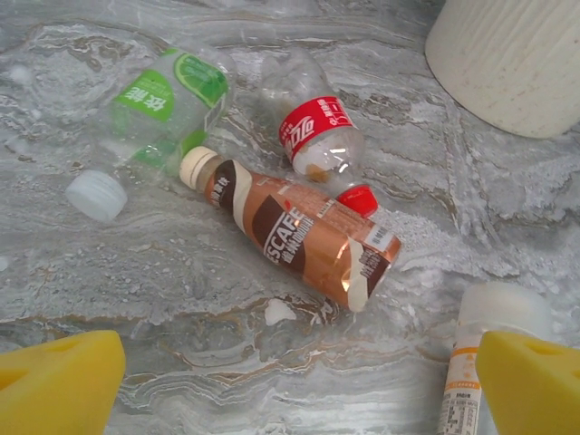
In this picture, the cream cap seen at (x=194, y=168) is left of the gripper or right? left
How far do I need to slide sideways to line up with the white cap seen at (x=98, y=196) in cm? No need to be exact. 12 left
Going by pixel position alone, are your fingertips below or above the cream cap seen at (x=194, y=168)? below
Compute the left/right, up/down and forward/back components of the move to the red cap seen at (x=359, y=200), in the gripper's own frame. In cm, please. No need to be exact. 4 right / 3 down / 17 forward
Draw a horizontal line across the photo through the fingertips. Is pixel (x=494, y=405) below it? yes
